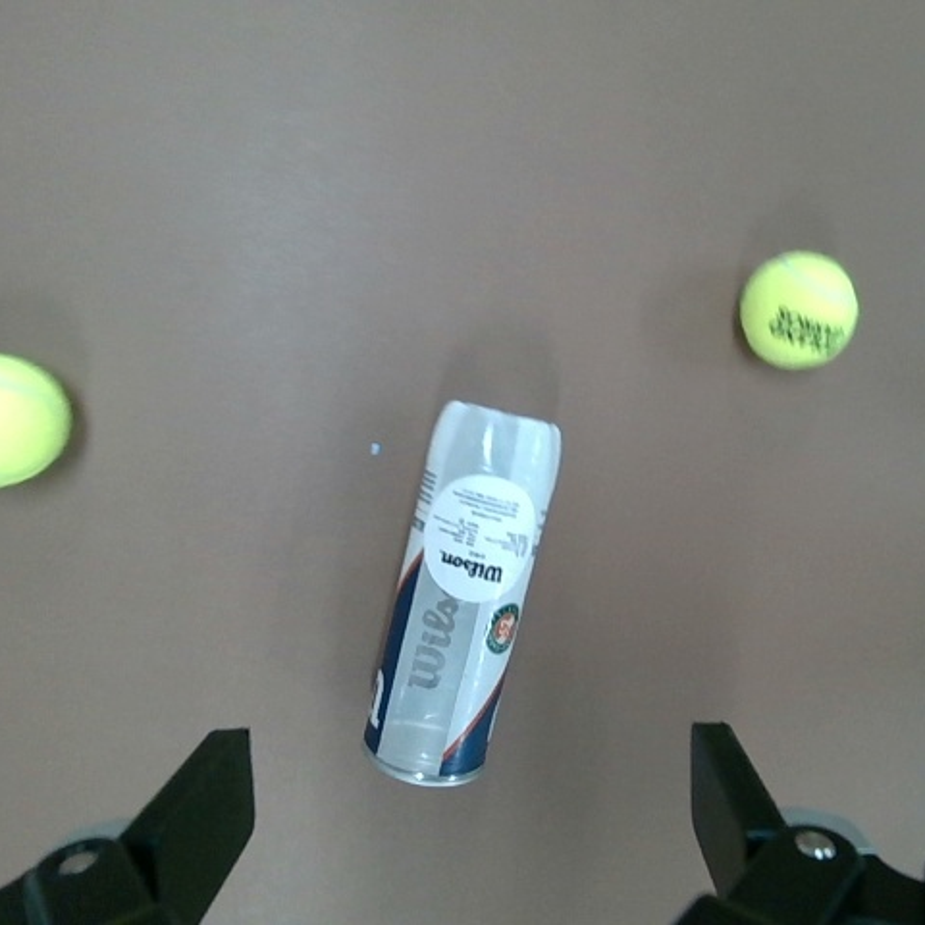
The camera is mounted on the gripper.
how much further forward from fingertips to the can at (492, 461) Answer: 24.6 centimeters
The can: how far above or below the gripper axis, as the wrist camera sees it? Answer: 3.4 centimeters up
